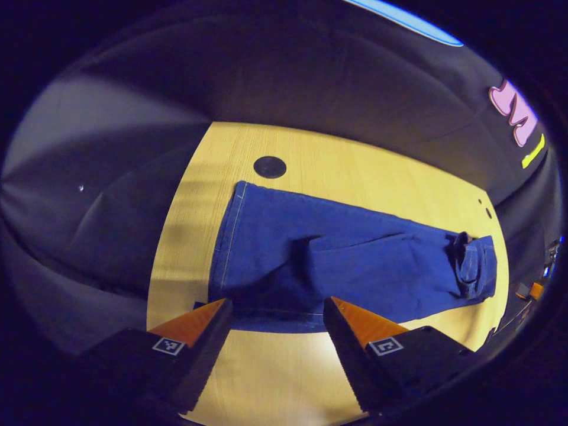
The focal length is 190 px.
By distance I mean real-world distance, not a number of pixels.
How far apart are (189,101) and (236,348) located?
17.92 inches

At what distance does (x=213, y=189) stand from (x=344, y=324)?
0.27 meters

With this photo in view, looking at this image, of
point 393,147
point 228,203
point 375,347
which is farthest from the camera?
point 393,147

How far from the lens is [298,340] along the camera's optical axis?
0.18m

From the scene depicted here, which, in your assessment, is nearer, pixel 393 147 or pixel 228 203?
pixel 228 203

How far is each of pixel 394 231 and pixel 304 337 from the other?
0.24 m

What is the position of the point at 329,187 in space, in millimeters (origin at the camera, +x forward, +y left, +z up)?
(315, -79, 49)

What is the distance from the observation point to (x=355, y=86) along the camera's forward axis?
0.735ft

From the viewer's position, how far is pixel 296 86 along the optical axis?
244 mm

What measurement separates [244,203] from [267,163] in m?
0.10

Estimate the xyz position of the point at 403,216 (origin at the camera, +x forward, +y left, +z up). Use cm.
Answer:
(31.2, -23.0, -0.6)

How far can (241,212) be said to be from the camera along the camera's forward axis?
267 millimetres

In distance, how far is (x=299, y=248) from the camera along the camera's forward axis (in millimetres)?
247

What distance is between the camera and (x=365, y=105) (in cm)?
26.5

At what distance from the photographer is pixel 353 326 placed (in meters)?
0.09

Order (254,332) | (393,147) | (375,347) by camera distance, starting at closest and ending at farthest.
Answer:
(375,347)
(254,332)
(393,147)

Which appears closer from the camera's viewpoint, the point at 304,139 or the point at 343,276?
the point at 343,276

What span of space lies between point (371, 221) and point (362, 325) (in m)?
0.23

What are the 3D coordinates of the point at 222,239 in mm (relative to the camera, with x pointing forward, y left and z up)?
(243, 82, -41)

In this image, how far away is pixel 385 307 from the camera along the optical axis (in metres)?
0.21

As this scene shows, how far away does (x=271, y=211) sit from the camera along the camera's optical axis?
0.27 metres

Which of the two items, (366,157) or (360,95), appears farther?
(366,157)

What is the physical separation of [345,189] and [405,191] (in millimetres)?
155
